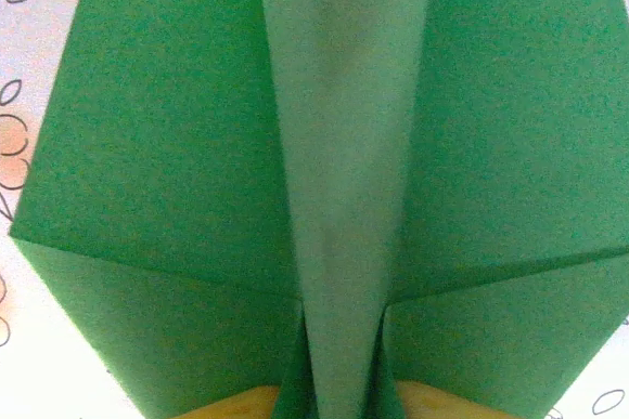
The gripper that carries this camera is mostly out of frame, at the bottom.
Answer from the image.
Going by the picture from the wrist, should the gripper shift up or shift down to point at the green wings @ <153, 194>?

Up in the wrist-cam view.

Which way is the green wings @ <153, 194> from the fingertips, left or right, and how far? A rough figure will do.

About 37 mm left.

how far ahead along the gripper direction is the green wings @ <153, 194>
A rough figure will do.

11 mm or so.

